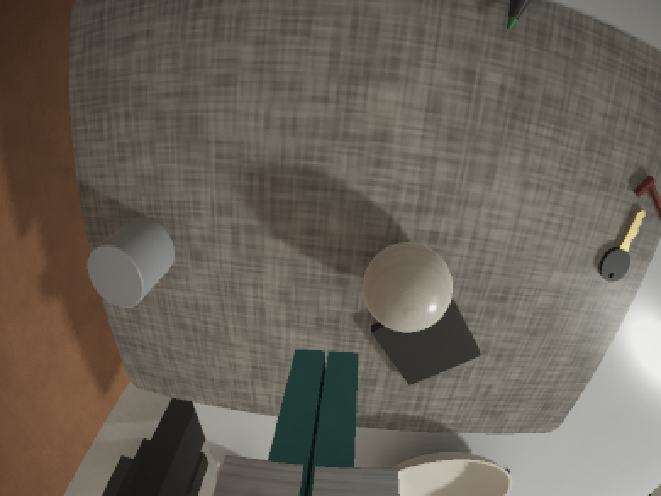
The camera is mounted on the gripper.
Any idea how far the bowl @ (449, 488) is from the tile @ (429, 346)?
~21.9 centimetres
What's the distance to pixel (405, 342) from the camera position?
~23.8 centimetres
What's the camera depth reading for the cylinder @ (131, 261)?
~19.1 centimetres
How far is the bowl @ (449, 488) from me, looking through this camera?
~32.4 centimetres
